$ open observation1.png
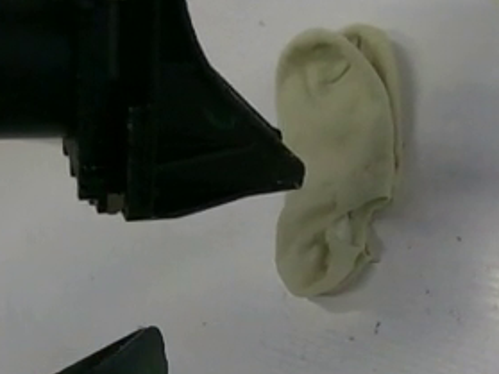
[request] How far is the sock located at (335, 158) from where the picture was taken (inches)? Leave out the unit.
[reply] 16.1
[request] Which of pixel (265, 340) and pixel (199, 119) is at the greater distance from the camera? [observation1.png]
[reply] pixel (265, 340)
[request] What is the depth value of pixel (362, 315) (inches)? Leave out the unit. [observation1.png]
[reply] 14.5
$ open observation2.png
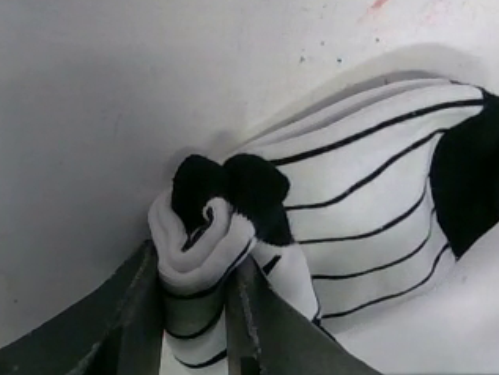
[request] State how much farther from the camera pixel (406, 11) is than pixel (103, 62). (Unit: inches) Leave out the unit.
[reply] 1.8
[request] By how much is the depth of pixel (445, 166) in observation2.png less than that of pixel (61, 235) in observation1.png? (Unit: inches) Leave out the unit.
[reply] 13.4
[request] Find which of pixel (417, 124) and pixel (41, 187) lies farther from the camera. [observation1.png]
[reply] pixel (41, 187)
